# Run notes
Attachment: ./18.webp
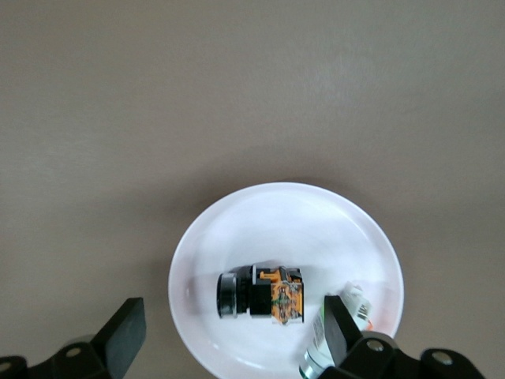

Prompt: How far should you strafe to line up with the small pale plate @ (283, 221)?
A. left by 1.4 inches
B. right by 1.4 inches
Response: B.

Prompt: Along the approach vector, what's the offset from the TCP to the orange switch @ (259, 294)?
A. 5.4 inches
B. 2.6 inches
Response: B.

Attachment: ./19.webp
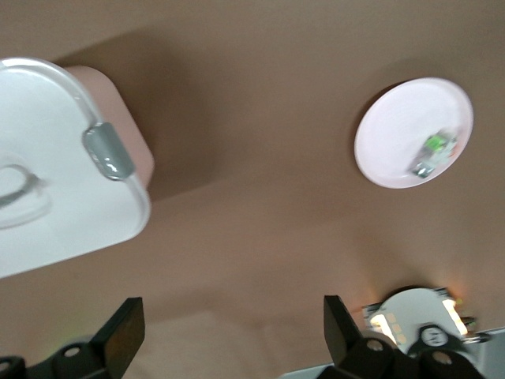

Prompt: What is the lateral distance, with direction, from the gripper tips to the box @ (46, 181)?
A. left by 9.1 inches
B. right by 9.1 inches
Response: A.

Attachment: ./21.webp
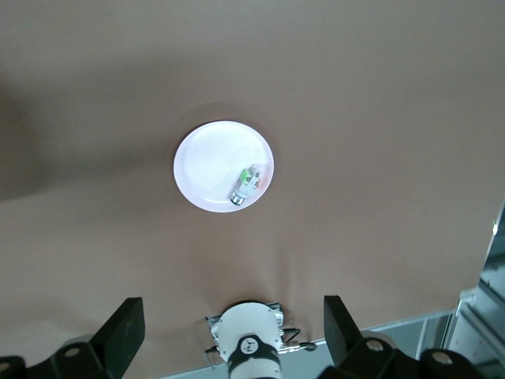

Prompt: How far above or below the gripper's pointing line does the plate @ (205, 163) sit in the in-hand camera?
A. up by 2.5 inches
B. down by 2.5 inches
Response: A.

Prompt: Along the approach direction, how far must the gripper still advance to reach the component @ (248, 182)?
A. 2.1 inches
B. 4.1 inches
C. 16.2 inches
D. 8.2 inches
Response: C.

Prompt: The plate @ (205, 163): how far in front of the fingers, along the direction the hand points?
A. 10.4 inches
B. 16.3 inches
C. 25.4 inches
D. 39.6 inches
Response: B.

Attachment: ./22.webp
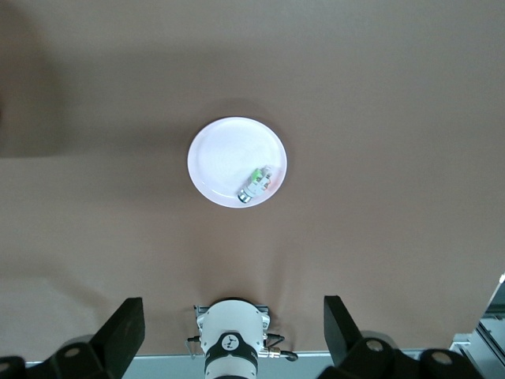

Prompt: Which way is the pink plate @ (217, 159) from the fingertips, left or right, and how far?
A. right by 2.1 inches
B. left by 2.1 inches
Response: B.

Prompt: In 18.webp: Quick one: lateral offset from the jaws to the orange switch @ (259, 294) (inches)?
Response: Right by 0.6 inches.

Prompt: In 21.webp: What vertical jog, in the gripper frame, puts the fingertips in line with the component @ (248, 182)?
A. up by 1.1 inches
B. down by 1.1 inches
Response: A.

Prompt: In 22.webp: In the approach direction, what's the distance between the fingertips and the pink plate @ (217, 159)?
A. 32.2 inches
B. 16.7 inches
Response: B.

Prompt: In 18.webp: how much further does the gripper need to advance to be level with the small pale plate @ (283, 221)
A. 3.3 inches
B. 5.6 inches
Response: A.

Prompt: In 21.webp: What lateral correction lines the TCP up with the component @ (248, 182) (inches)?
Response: Right by 0.2 inches.

